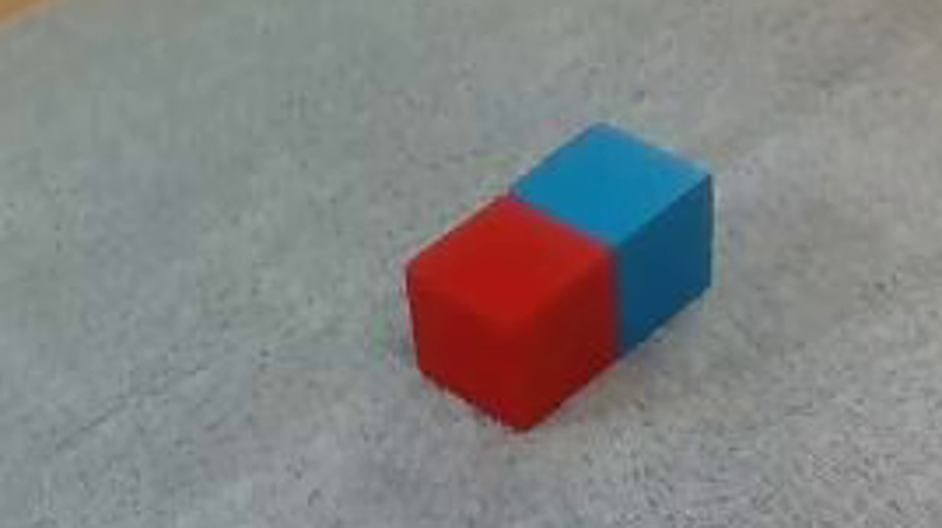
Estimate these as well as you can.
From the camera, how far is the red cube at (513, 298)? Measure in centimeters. Somewhere near 54.4 cm.
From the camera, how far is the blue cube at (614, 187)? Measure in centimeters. Somewhere near 57.1 cm.
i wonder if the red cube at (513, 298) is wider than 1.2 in Yes
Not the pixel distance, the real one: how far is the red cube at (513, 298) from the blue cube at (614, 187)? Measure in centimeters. Just about 5.1 cm.
